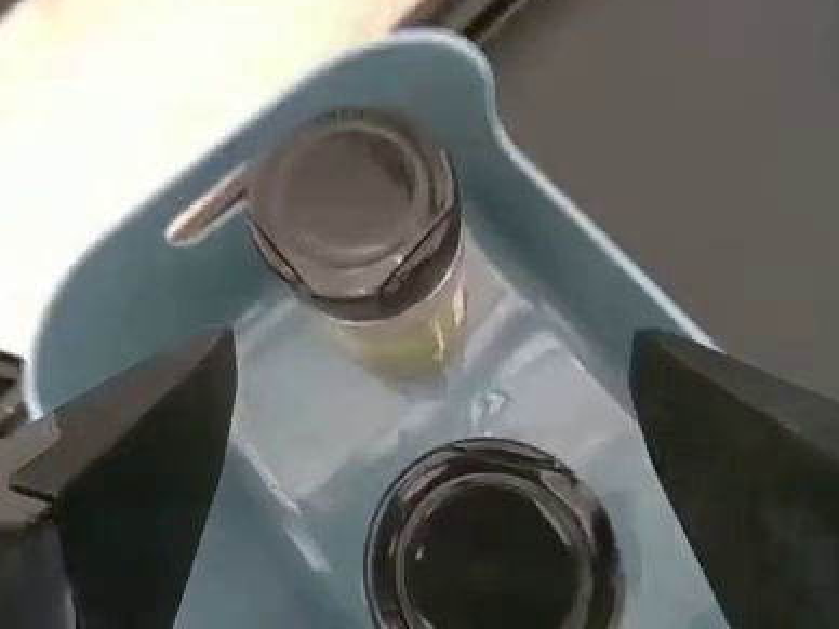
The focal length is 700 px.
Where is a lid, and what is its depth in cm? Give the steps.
Pixel: (351, 186)
Endpoints: (288, 141), (434, 287)
Size in pixels = sqrt((434 - 288)**2 + (287 - 141)**2) = 206 px
Physical size ~ 4.8 cm
Distance from the camera = focal length * physical size / size in pixels = 700 * 4.8 / 206 = 16.3 cm
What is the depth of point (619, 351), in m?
0.23
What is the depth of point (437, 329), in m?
0.20
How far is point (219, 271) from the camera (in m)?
0.23
